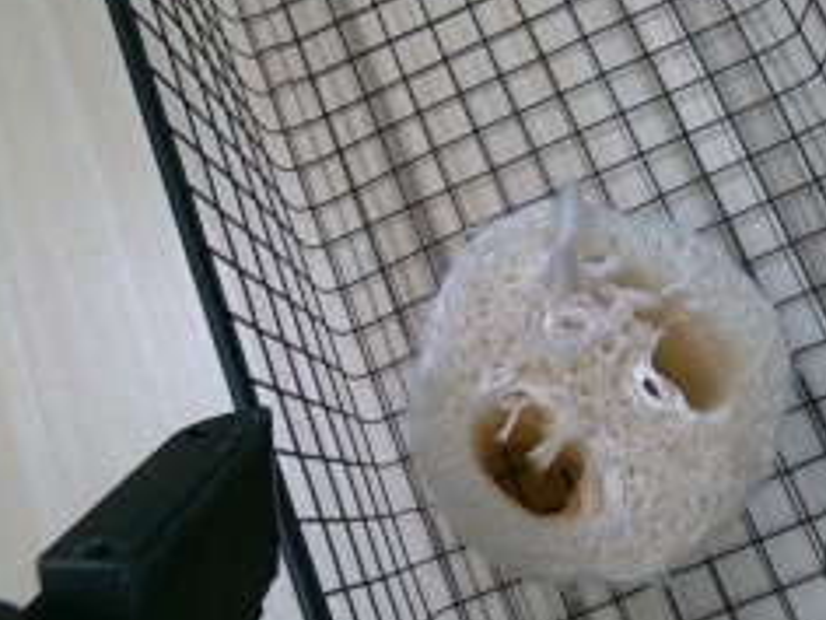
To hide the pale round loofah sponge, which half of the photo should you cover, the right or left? right
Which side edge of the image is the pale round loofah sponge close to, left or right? right
